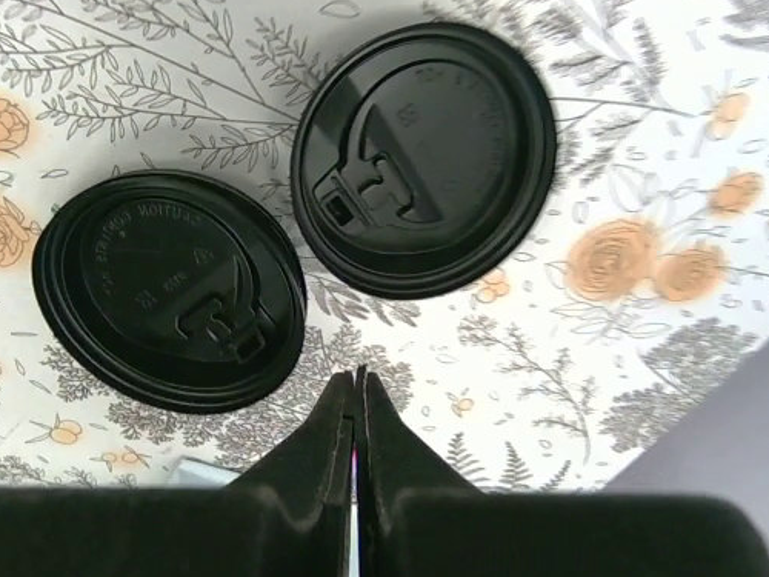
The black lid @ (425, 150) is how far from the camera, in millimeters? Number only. 207
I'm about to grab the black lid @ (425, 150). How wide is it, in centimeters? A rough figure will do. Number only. 9
